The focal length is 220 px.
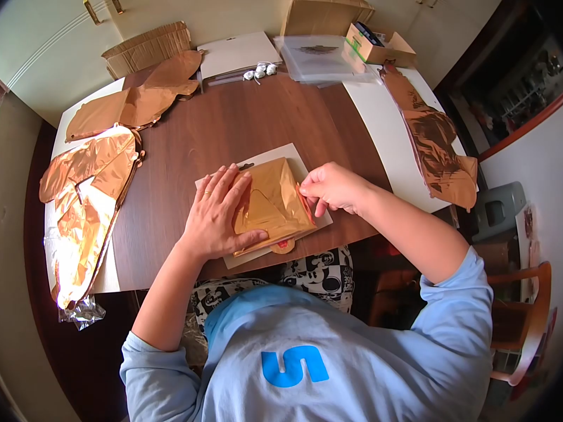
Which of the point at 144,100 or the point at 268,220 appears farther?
the point at 144,100

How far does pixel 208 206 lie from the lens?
0.316 m

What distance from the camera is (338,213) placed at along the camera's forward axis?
0.371 meters

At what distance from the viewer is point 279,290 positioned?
480 mm

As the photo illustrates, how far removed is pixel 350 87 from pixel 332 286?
18.55 inches

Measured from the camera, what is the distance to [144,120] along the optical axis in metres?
0.374

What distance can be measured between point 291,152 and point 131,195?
12.56 inches

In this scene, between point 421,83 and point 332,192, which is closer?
point 332,192

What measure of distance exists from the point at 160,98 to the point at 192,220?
1.002 ft

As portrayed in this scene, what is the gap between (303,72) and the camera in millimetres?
429

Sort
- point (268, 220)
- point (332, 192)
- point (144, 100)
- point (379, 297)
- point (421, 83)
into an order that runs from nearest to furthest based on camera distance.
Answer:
point (332, 192) → point (268, 220) → point (144, 100) → point (421, 83) → point (379, 297)

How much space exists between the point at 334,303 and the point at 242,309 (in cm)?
21.2

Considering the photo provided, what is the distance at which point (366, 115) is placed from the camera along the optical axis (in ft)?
1.386

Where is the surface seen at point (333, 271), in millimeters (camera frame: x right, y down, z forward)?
(123, 142, 482)

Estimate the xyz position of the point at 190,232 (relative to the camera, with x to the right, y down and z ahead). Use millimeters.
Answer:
(-135, 32, 300)

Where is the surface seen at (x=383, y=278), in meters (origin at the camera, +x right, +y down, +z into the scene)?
(0.376, 0.247, 0.702)

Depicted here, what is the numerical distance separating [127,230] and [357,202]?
0.394 m

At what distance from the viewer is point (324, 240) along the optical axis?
1.180ft

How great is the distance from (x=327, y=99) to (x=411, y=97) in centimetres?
26.0

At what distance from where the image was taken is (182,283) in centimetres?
26.7

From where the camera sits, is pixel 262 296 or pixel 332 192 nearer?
pixel 332 192

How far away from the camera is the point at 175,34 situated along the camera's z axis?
364mm

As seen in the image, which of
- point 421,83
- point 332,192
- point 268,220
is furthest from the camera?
point 421,83
